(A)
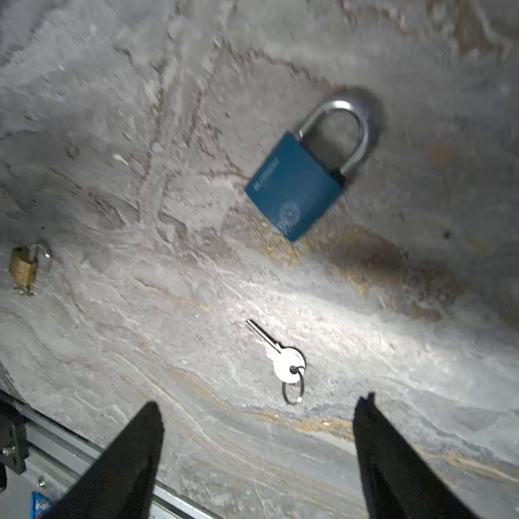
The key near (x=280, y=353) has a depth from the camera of 16.9 centimeters.
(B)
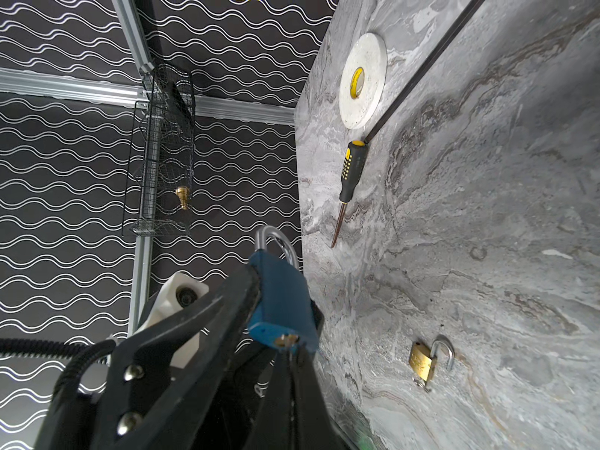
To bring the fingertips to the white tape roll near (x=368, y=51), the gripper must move 11.0 centimeters right, 12.5 centimeters up and 34.8 centimeters forward.
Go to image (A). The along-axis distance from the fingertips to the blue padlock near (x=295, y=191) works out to 7.0 centimeters.
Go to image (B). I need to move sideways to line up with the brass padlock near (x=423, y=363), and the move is 13.2 centimeters right.
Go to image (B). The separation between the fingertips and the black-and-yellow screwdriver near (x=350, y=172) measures 31.3 centimeters.
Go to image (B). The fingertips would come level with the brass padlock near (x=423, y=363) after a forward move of 10.1 centimeters.
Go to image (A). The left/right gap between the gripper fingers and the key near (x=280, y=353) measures 1.4 centimeters right.
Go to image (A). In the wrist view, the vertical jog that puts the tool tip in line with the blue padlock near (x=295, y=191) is 5.1 centimeters up.
